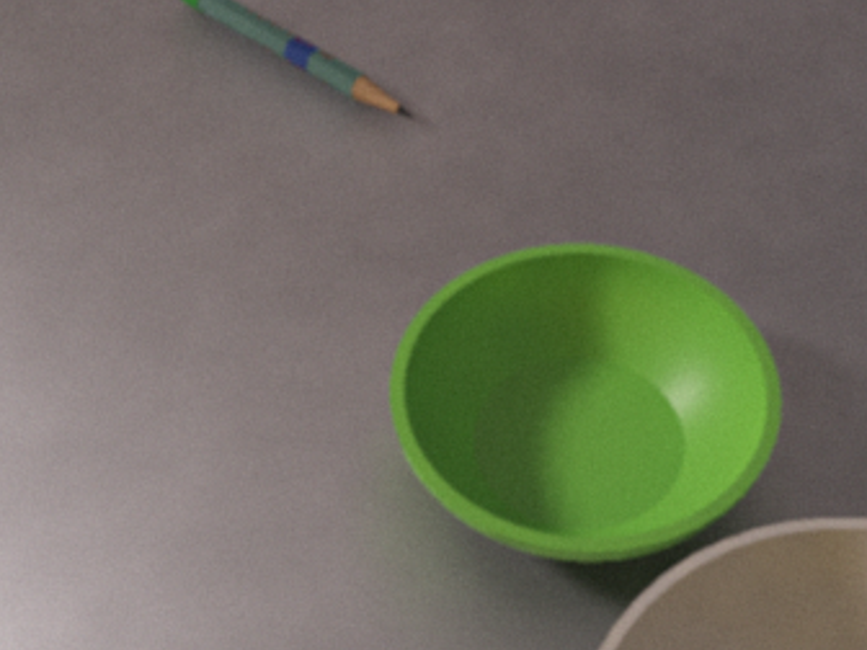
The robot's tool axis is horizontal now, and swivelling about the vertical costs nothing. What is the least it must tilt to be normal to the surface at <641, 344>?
Approx. 46°
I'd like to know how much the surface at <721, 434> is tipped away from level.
Approx. 48°
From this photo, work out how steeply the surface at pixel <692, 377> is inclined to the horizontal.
Approx. 45°
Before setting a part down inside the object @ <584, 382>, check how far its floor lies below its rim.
Approx. 2 cm
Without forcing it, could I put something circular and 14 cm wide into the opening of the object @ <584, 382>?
Nope
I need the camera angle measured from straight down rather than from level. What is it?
Approx. 41°
